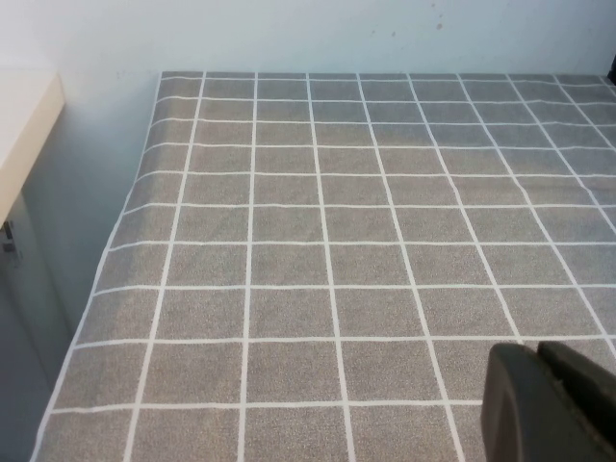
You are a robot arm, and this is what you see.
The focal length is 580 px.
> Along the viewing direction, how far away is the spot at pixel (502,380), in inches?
3.9
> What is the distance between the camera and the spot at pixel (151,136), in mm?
537
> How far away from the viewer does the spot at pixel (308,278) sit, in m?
0.387
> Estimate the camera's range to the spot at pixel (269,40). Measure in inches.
24.4
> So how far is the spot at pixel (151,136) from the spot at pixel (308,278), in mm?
240
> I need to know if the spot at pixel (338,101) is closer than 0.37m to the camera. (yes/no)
No.
